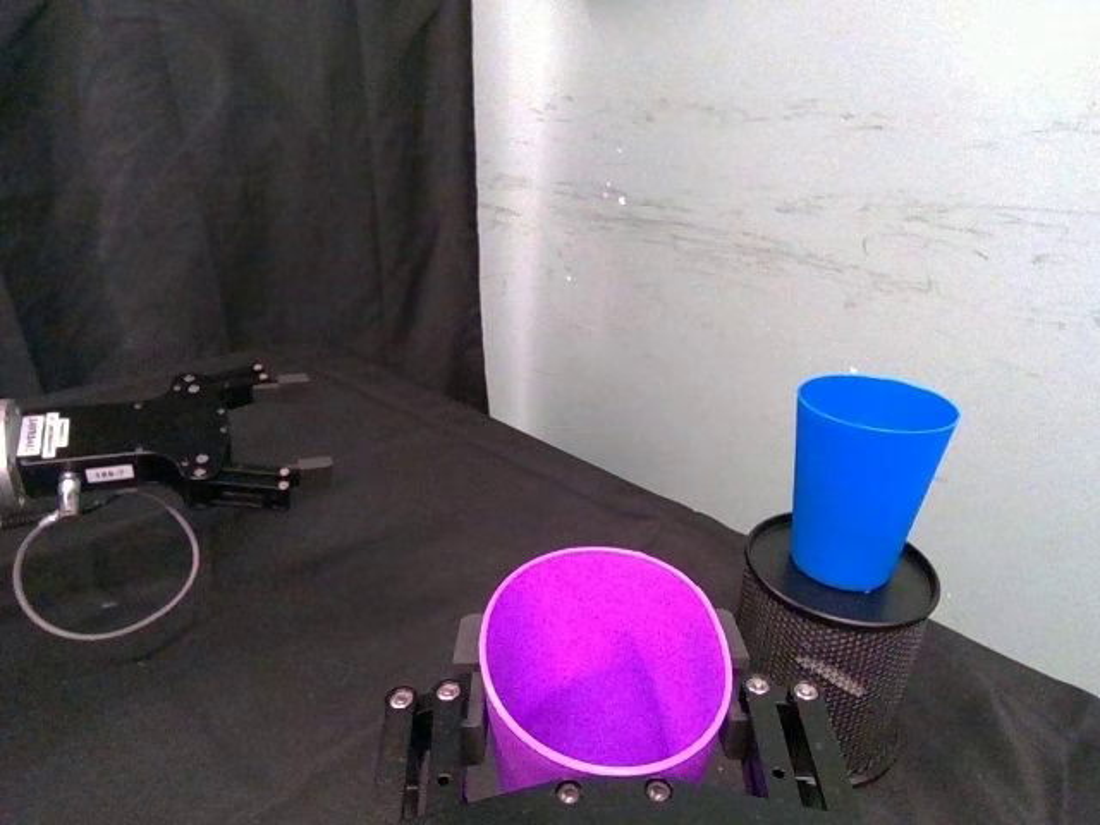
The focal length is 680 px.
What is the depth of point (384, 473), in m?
0.58
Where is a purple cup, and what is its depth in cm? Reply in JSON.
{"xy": [602, 645], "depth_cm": 16.4}
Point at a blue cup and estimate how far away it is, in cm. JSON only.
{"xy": [872, 437], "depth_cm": 26.1}
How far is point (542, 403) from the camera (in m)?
1.07
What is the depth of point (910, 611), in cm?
28.4
